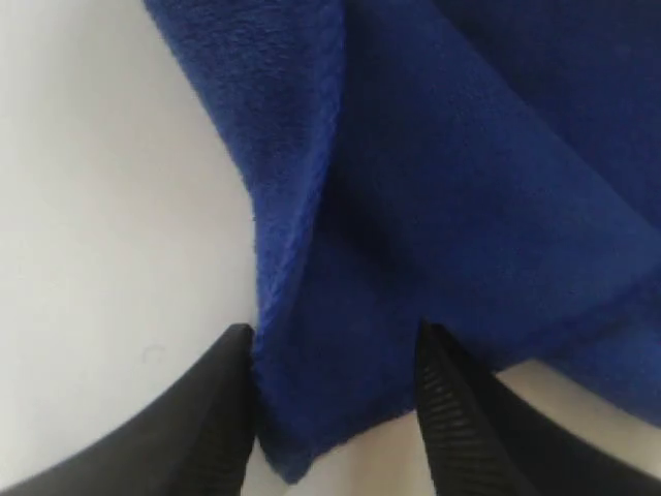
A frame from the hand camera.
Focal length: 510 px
Q1. Compare the spot at x=121, y=239 with the spot at x=290, y=258: which one is closer to the camera?
a: the spot at x=290, y=258
b: the spot at x=121, y=239
A1. a

Q2. depth of the spot at x=376, y=287
a: 77 millimeters
b: 134 millimeters
A2. b

Q3. How far away from the viewer does the spot at x=498, y=32 sit?
a: 132 millimeters
b: 216 millimeters
A3. a

Q4. How far off is the spot at x=355, y=203 from whoever took this picture?
a: 130 millimeters
b: 89 millimeters
c: 188 millimeters
A4. a

Q5. distance from camera to the spot at x=363, y=357?
a: 131 millimeters
b: 228 millimeters
c: 396 millimeters
A5. a

Q6. How far apart, point to point, are the spot at x=290, y=258 and the spot at x=498, y=32?
a: 409 millimeters
b: 137 millimeters
c: 237 millimeters
d: 79 millimeters
A6. d

